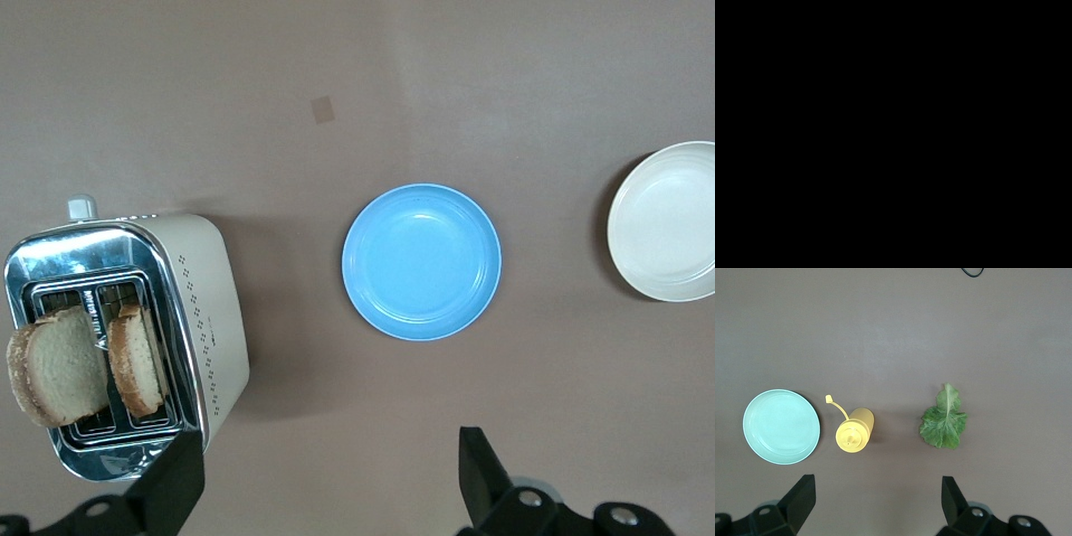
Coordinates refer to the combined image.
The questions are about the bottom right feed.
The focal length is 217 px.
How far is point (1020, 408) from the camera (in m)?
0.561
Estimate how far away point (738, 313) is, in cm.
53.6
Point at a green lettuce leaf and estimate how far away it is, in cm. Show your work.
Location: (944, 427)
Edge pixels: (933, 445), (958, 391)
Apparent size = sqrt((958 - 933)**2 + (445 - 391)**2) = 60 px
Real size ~ 15.5 cm
Depth = focal length * real size / apparent size = 217 * 15.5 / 60 = 56.1 cm
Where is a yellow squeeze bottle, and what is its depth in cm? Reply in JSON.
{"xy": [854, 430], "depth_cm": 39.6}
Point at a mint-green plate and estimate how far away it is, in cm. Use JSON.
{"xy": [780, 427], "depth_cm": 56.6}
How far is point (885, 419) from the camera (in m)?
0.569
